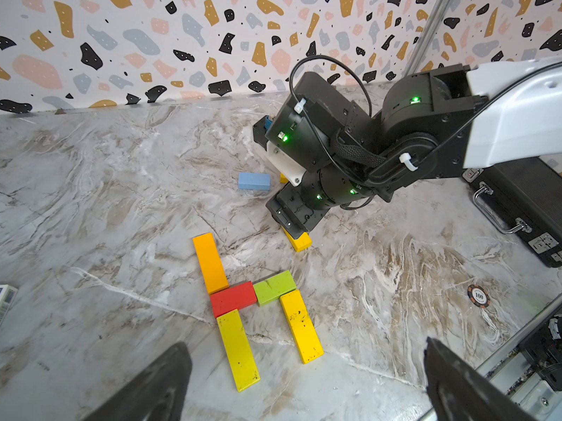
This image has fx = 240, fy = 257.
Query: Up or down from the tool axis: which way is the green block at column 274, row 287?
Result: It's down.
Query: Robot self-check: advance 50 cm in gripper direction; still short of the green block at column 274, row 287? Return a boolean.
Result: False
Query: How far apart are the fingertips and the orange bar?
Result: roughly 29.8 cm
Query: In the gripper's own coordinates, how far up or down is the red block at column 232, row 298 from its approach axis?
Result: The gripper should go 15.7 cm down.
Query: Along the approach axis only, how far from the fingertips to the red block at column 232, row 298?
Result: Around 19.0 cm forward.
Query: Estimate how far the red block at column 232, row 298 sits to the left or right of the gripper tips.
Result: About 10.4 cm to the left.
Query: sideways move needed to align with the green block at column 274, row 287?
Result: Around 4.7 cm to the left.
